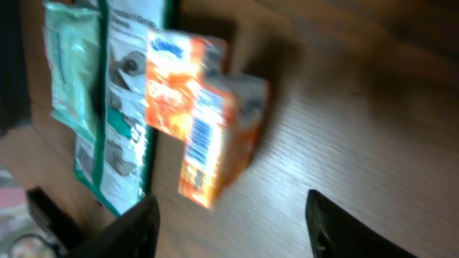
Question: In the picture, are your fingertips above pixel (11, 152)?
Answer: No

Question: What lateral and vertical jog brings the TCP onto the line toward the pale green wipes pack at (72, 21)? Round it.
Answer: Left: 14 cm, up: 7 cm

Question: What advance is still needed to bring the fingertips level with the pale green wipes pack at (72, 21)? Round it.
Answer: ~15 cm

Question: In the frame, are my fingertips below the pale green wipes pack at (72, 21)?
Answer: Yes

